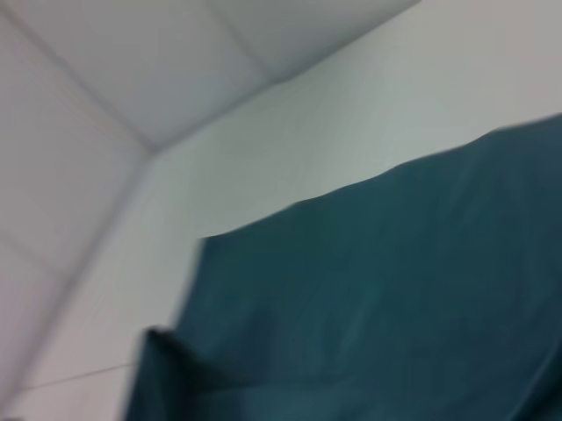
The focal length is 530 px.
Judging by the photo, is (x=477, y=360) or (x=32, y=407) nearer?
(x=477, y=360)

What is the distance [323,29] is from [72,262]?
0.653 meters

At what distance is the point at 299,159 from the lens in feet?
2.483

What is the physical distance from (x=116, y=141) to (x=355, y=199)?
783mm

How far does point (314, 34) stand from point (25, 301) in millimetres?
703

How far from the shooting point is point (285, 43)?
3.188 ft

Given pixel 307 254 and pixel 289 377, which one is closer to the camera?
pixel 289 377

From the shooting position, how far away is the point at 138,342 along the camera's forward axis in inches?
27.77

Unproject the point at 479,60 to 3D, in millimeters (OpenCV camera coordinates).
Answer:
(222, -175, 617)

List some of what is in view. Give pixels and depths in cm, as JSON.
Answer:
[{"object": "shirt", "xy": [395, 290], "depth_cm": 45.2}]

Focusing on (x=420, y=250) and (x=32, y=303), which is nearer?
(x=420, y=250)

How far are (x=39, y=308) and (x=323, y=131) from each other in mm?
619

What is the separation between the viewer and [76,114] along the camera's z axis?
1142mm

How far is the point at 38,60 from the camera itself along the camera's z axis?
1.092 m

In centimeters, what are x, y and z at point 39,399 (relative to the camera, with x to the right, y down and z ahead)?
(-36.7, 28.0, 80.1)

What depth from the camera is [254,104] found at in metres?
1.050

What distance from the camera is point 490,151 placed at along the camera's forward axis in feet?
1.620

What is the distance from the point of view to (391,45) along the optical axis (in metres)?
0.810
